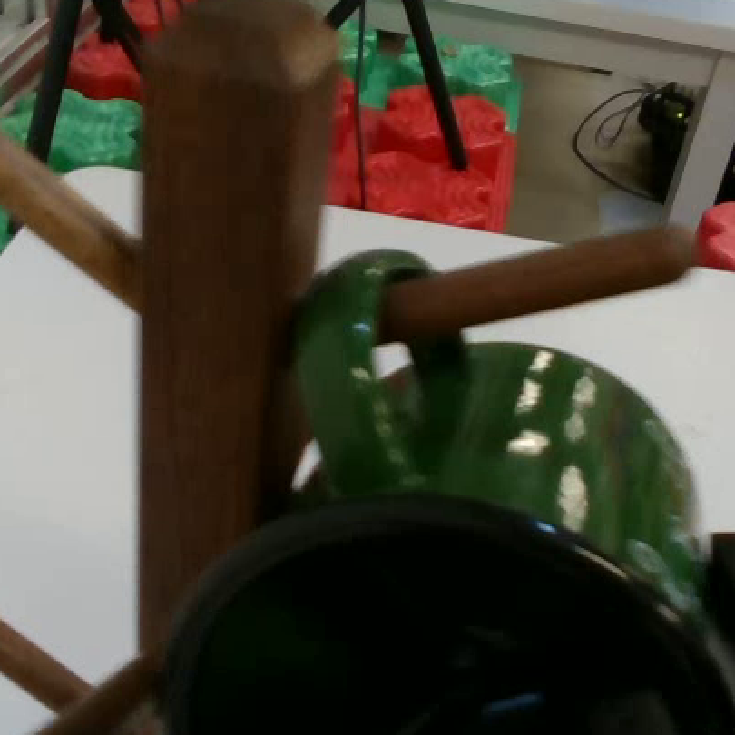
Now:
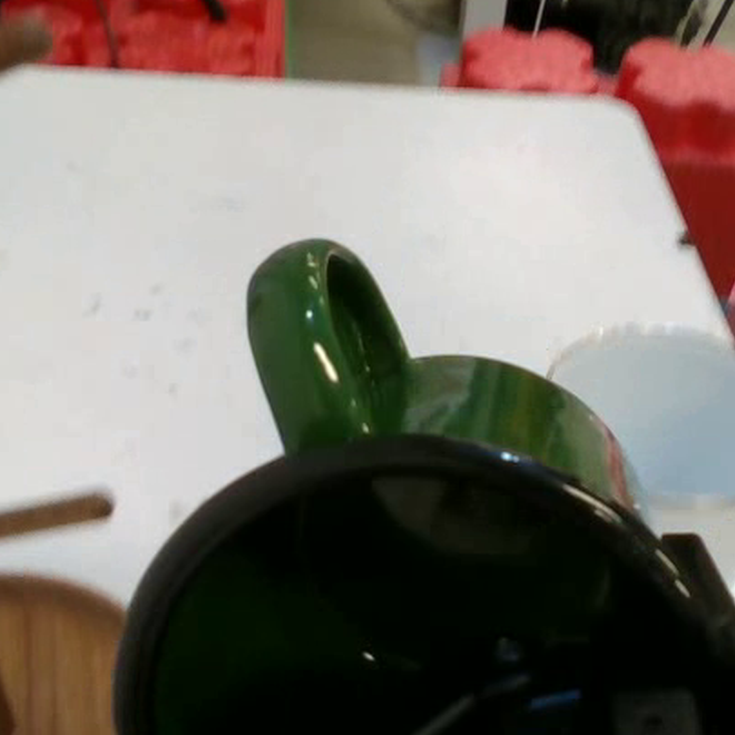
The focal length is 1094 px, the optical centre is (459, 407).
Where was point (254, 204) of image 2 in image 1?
hidden
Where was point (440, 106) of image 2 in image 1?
[691, 283]
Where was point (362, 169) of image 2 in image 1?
[614, 341]
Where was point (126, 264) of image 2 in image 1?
hidden
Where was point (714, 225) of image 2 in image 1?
out of view
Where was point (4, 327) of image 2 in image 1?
hidden
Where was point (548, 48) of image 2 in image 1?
out of view
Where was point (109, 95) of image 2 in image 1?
[361, 234]
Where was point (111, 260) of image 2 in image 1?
hidden
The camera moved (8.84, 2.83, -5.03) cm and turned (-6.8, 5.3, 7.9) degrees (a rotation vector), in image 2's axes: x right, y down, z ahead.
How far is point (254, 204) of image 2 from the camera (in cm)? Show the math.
Same point in image 1: hidden, so can't triangulate
Depth by eye ≈ 71.0 cm
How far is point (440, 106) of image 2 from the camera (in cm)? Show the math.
Same point in image 1: (691, 283)
Lens distortion: small
Without the rotation = (691, 283) rotated by (6.8, -5.3, -7.9) degrees = (563, 128)
Parallax in x = 563 − 440 = 123 px
Pixels from centre = 563 − 459 = 104 px
Depth = (focal length × move right − pixels from centre × move ahead) ÷ parallax = (1094 × 8.84 − 104 × (-5.03)) ÷ 123 = (9670.96 − (-523.12)) ÷ 123 = 10194.08 ÷ 123 = 82.9 cm
